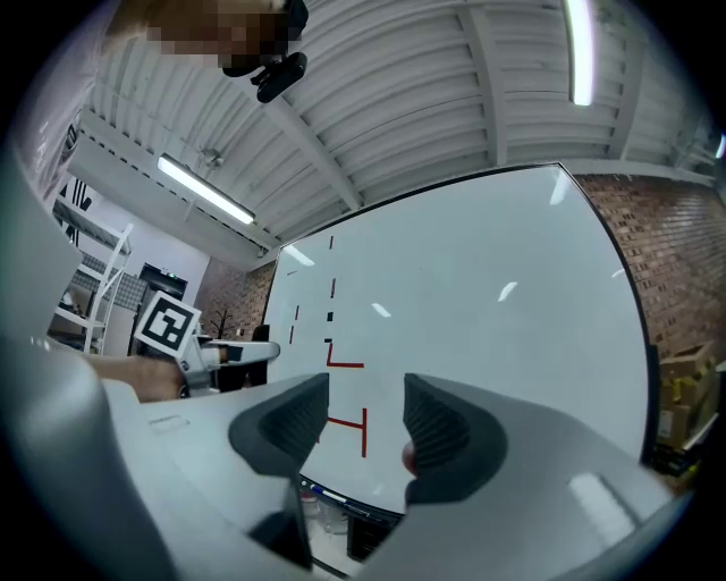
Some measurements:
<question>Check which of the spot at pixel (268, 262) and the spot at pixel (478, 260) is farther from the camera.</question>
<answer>the spot at pixel (268, 262)</answer>
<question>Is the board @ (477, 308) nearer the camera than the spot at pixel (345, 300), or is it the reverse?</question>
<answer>the board @ (477, 308)</answer>
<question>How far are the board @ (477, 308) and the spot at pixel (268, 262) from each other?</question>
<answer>274.1 cm</answer>
